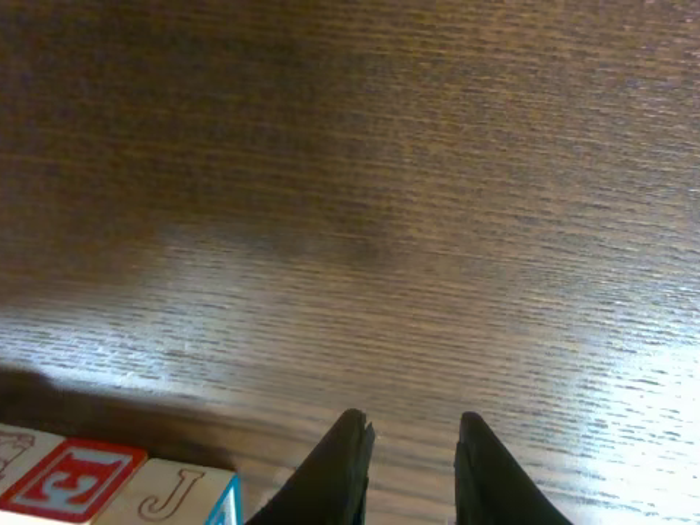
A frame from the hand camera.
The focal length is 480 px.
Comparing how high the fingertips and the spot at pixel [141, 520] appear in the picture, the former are higher.
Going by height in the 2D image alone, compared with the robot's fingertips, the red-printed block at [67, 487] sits lower.
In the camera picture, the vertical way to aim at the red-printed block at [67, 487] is down.
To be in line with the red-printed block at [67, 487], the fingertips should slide 10.3 cm left.
